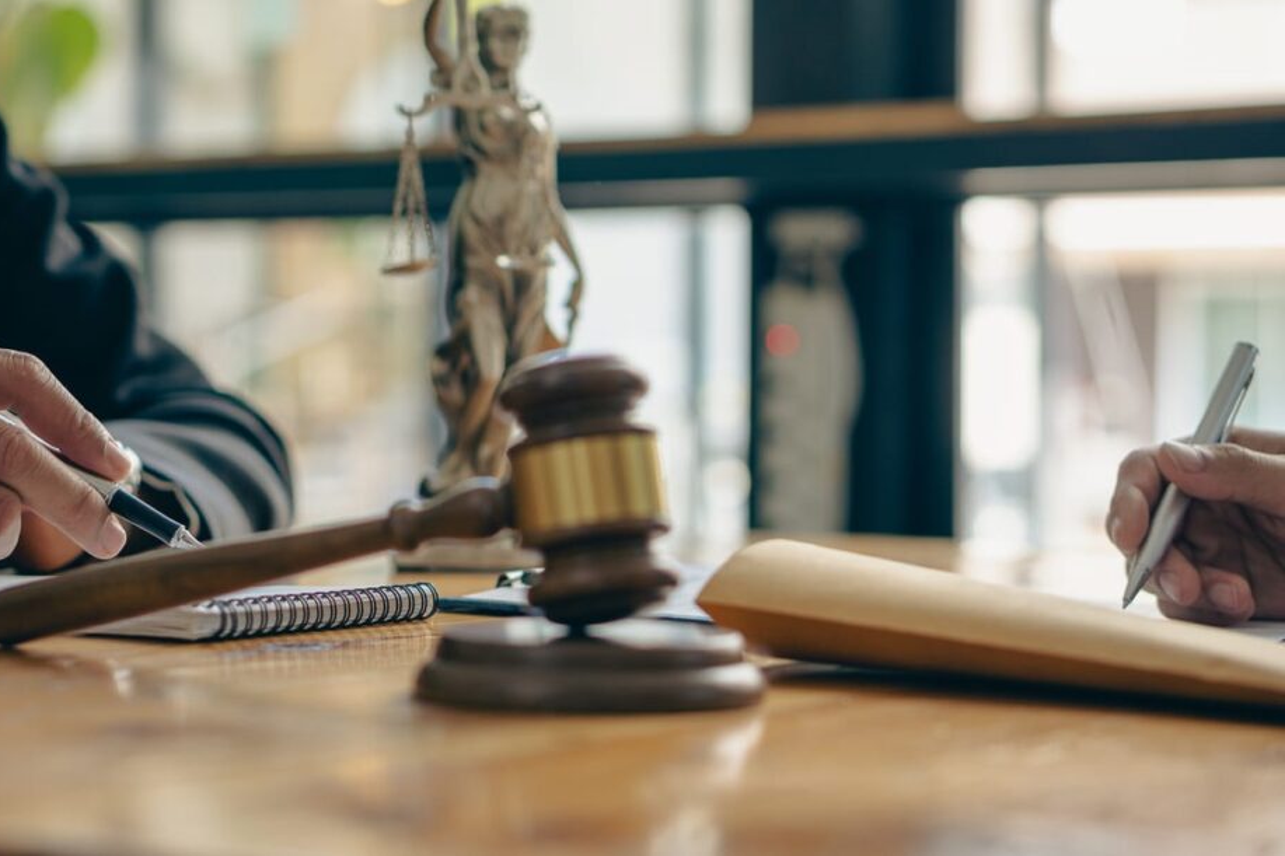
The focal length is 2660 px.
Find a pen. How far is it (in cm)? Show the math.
Position in the image: (1203, 436)
Edges: (1121, 608), (1250, 343)
Apparent size = √((1250 - 1121)² + (608 - 343)²) = 295 px
Actual size ≈ 12.6 cm
Distance from the camera = focal length × actual size / apparent size = 2660 × 12.6 / 295 = 113.6 cm
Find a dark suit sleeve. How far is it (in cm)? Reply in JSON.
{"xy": [108, 336], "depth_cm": 153.2}
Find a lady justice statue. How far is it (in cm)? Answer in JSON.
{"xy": [489, 224], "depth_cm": 134.3}
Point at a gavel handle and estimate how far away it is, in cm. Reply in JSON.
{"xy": [220, 568], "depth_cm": 91.7}
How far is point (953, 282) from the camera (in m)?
1.995
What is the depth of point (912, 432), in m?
2.006
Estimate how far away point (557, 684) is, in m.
0.870
